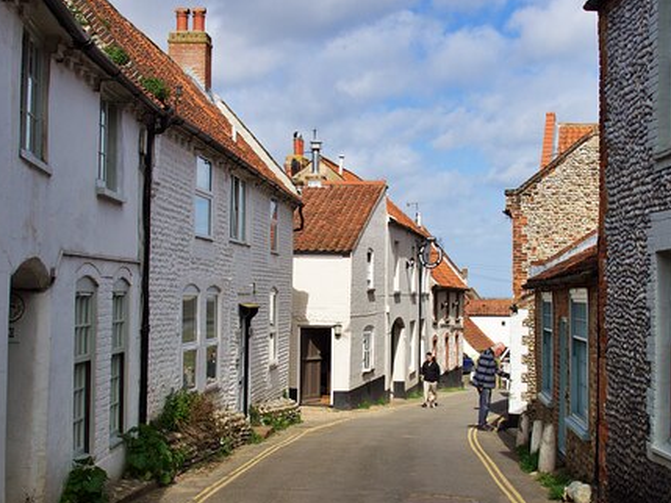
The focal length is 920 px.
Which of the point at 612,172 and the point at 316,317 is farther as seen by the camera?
the point at 316,317

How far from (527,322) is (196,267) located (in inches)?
420

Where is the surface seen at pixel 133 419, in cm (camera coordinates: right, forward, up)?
(-322, 1468, -269)

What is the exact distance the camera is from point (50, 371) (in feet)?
36.1

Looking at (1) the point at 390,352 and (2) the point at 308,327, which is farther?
(1) the point at 390,352

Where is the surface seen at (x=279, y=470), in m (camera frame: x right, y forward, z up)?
(-0.99, 16.12, -3.88)

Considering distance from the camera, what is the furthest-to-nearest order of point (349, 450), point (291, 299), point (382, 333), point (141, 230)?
1. point (382, 333)
2. point (291, 299)
3. point (349, 450)
4. point (141, 230)

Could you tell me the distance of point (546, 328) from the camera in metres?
19.4

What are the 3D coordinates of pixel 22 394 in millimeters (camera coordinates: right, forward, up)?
(-3618, 10684, -1658)

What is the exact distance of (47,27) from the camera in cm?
1049

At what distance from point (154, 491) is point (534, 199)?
1496 cm

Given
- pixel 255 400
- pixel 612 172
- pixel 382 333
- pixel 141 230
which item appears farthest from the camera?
pixel 382 333

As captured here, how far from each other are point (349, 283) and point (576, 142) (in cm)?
993

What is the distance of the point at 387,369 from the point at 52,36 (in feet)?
95.9

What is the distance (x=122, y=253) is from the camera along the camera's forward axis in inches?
552

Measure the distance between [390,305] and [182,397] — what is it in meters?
21.8

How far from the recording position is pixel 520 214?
25.4 metres

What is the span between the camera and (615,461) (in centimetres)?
1208

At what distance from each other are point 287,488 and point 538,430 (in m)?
6.32

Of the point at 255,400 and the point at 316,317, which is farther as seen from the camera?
the point at 316,317

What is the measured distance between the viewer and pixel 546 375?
19632mm

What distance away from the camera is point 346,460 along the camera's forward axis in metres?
17.8

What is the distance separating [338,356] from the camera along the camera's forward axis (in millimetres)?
31794
